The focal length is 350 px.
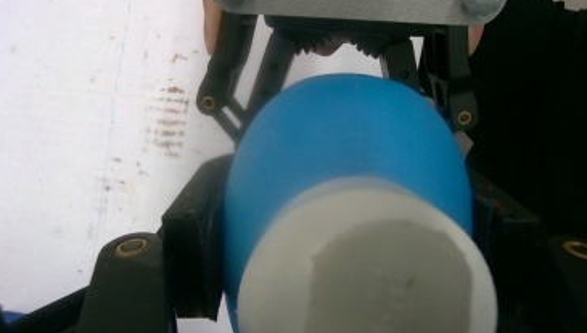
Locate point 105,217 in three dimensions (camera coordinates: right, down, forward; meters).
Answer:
(-0.197, 0.054, 0.369)

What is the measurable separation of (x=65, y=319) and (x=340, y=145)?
0.198 feet

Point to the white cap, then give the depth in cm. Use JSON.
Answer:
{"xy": [367, 277], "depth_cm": 5.4}

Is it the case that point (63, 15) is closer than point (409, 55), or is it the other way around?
point (409, 55)

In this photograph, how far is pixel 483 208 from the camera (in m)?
0.077

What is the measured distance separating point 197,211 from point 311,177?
0.085ft

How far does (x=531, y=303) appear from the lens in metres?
0.069

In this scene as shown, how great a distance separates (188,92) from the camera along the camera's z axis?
0.357 metres

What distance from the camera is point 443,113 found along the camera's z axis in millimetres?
138

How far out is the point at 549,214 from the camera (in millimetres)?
385

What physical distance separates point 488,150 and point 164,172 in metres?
0.400

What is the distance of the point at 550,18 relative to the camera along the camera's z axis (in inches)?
16.53

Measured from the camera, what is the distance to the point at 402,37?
120mm

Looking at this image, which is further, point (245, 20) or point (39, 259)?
point (39, 259)

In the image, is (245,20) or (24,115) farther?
(24,115)

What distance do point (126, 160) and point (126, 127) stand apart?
3.3cm

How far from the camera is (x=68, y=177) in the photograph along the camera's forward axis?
1.206 feet

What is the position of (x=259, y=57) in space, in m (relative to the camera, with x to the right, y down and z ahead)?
(-0.034, -0.111, 0.353)
